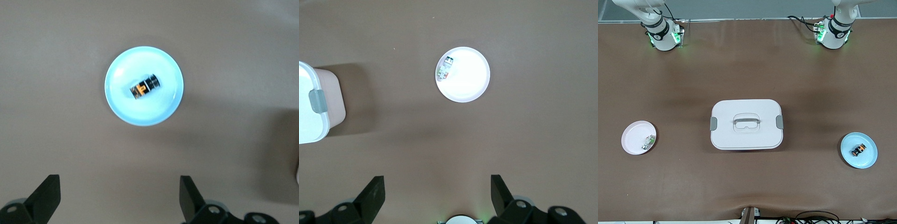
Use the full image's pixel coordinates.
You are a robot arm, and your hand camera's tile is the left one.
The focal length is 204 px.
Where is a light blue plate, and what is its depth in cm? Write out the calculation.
Position in the image: (120, 99)
Opposite edges: (144, 46), (144, 126)
Apparent size = 126 - 46 = 80 px
True size: about 18.8 cm
Distance = focal length * true size / apparent size = 204 * 18.8 / 80 = 47.9 cm
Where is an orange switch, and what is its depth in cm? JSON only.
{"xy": [145, 86], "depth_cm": 46.2}
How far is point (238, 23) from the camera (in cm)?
48.0
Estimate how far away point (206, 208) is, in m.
0.107
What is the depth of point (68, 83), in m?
0.496
